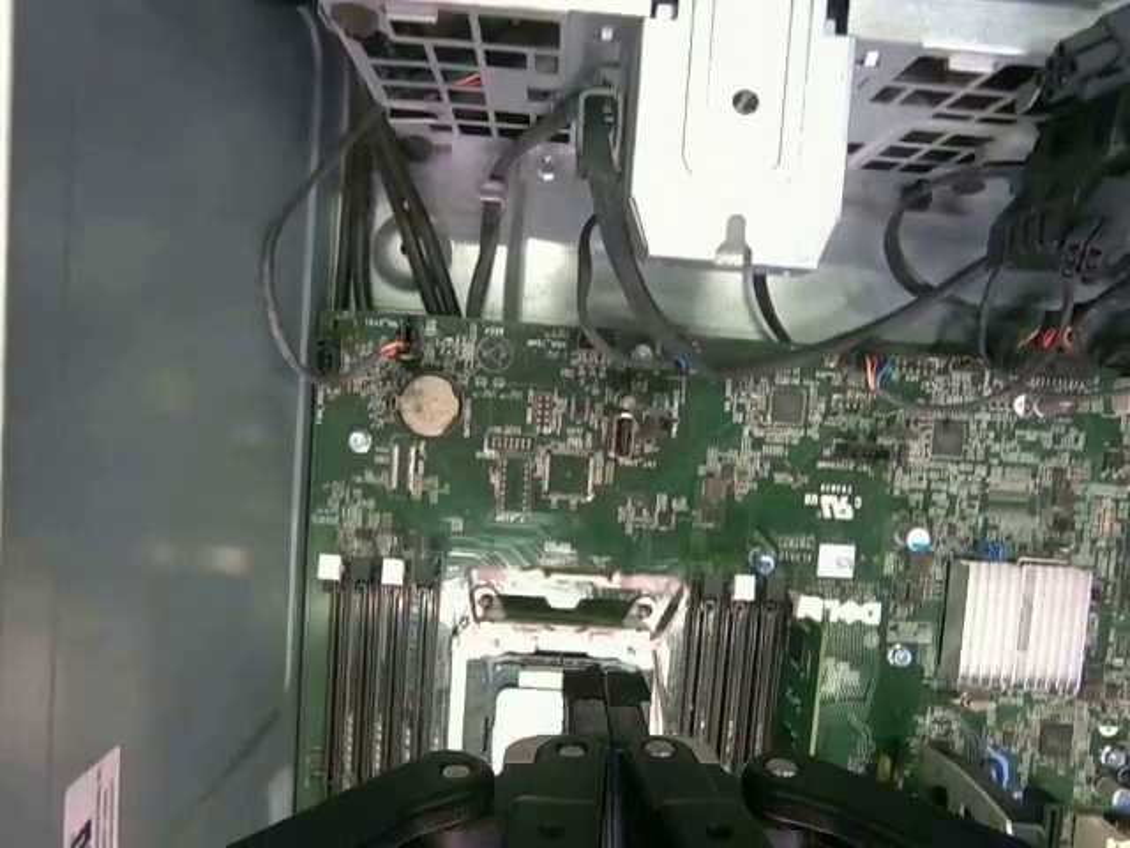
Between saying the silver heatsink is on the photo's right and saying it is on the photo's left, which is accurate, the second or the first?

The first.

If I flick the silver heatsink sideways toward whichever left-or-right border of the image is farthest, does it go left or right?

Left.

